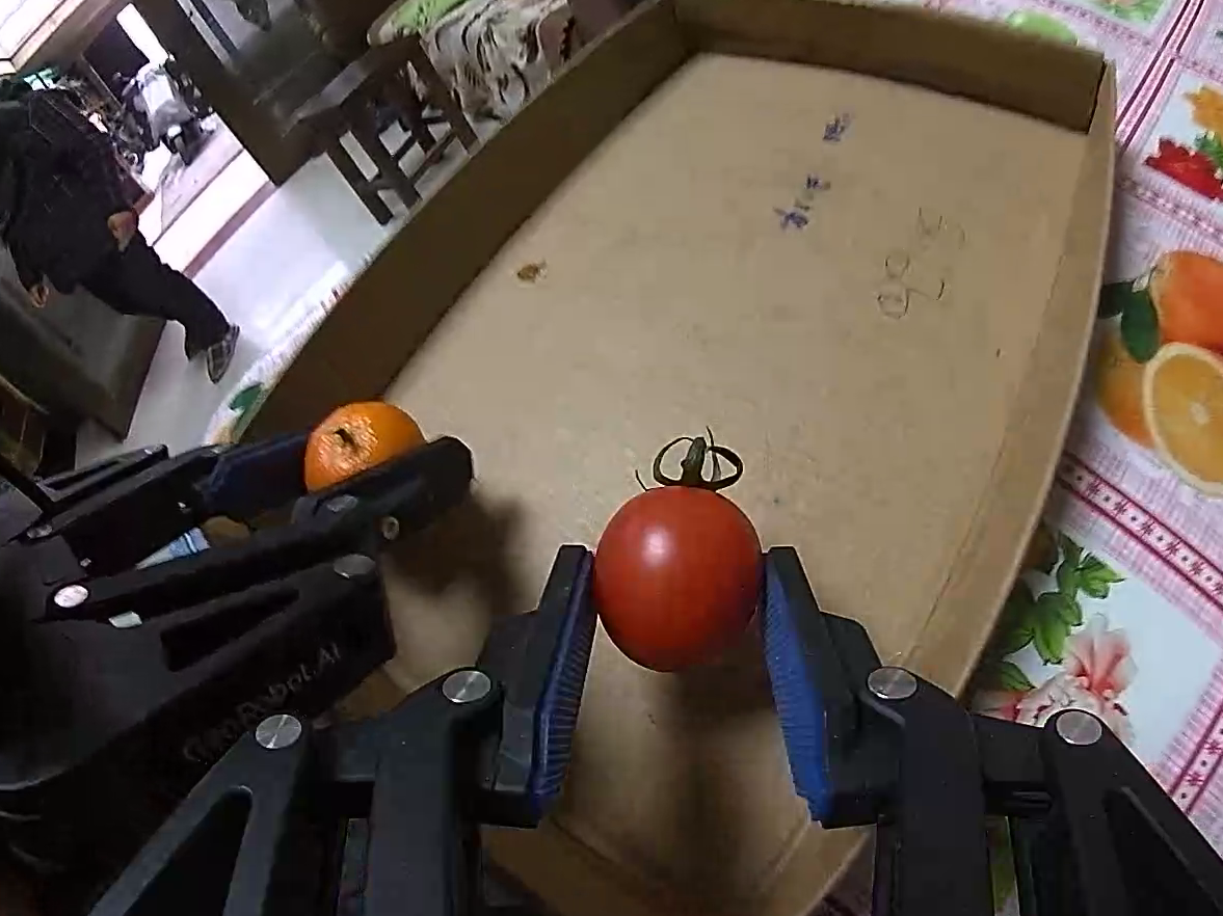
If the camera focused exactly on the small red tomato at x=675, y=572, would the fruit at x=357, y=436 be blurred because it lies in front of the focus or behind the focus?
behind the focus
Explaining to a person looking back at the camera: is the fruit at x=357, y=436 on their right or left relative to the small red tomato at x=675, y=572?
right
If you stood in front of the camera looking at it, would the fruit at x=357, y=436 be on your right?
yes
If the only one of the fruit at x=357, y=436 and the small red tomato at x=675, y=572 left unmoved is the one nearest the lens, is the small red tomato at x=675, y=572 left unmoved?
yes
